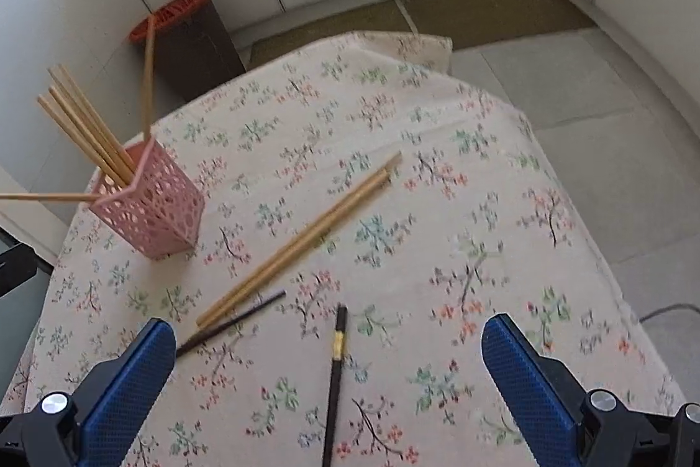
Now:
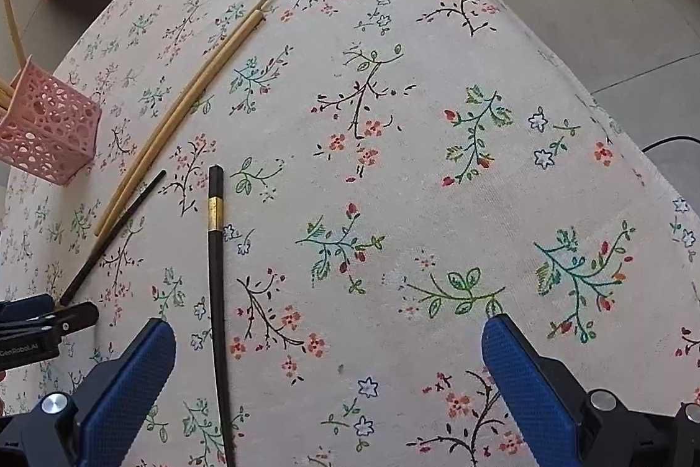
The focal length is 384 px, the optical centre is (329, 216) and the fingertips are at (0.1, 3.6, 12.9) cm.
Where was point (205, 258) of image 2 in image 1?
[326, 380]
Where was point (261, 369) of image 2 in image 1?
out of view
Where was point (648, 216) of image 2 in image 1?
[643, 386]
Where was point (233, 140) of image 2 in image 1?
[357, 286]
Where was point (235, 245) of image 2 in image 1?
[353, 373]
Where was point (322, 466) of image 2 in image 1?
out of view
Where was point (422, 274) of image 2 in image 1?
[496, 415]
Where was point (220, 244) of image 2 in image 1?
[340, 369]
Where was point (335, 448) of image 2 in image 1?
out of view
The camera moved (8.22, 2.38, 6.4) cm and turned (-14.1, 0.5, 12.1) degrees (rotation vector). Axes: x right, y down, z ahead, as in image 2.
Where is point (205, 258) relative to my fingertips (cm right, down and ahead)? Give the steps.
Match in image 1: (326, 380)
Lens distortion: small
With the camera's turn undone = (326, 380) rotated by (14.1, -0.5, -12.1) degrees = (346, 275)
Parallax in x = 346 − 205 = 141 px
Pixels from centre = 346 − 329 = 17 px
Depth = (focal length × move right − pixels from centre × move ahead) ÷ parallax = (384 × 8.22 − 17 × 6.4) ÷ 141 = (3156.48 − 108.8) ÷ 141 = 3047.68 ÷ 141 = 21.6 cm
Right of the camera ≈ -7.3 cm
Down from the camera ≈ 2.5 cm
Offset = (right, down, depth) − fingertips = (-7.3, 2.5, 21.6) − (0.1, 3.6, 12.9) = (-7.4, -1.1, 8.7) cm
Between the fingers? no
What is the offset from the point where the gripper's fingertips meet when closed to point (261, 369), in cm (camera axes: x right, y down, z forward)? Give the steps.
Match in image 1: out of view, so can't triangulate
Depth by eye ≈ 18.0 cm
Right of the camera ≈ -3.4 cm
Down from the camera ≈ 7.7 cm
Offset = (right, down, depth) − fingertips = (-3.4, 7.7, 18.0) − (0.1, 3.6, 12.9) = (-3.5, 4.1, 5.1) cm
Between the fingers? no
